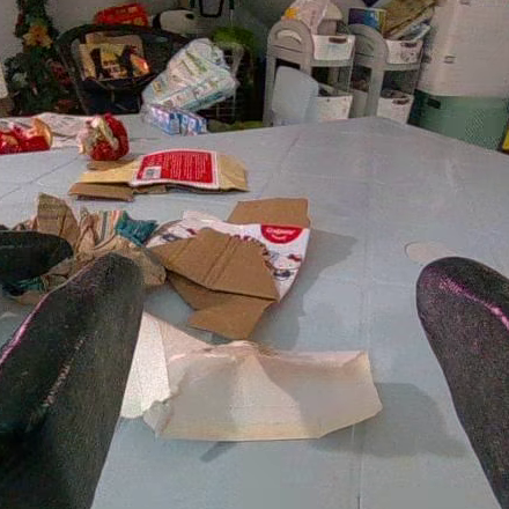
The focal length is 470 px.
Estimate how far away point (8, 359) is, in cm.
6.3
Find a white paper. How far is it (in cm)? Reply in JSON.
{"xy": [194, 389], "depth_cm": 22.2}
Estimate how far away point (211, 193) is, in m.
0.470
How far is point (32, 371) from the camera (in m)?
0.060
